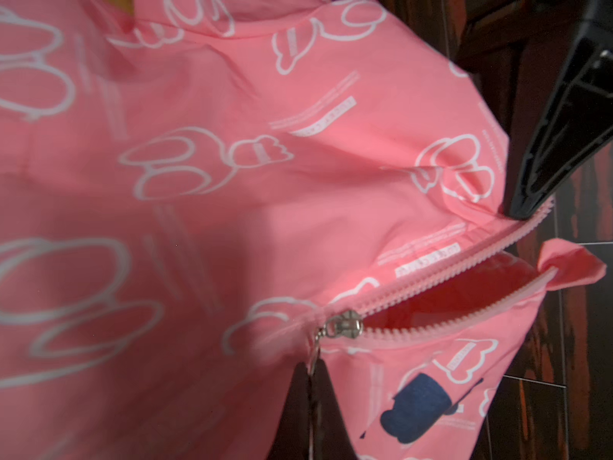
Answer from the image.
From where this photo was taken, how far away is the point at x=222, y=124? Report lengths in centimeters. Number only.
11.9
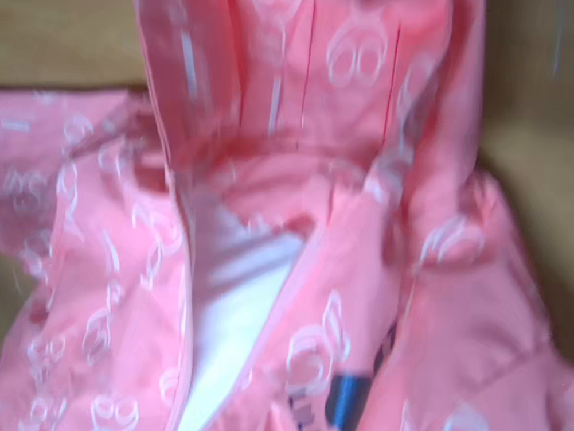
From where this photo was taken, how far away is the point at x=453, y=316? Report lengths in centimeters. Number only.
21.2
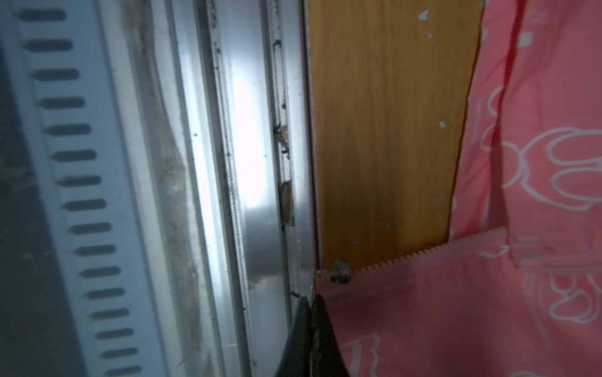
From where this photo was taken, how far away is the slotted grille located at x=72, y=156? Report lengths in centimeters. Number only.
9.8
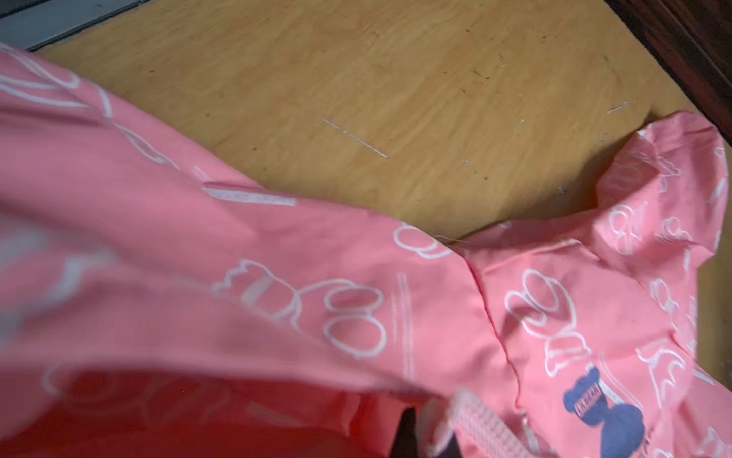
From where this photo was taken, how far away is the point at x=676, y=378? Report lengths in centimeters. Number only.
22.4
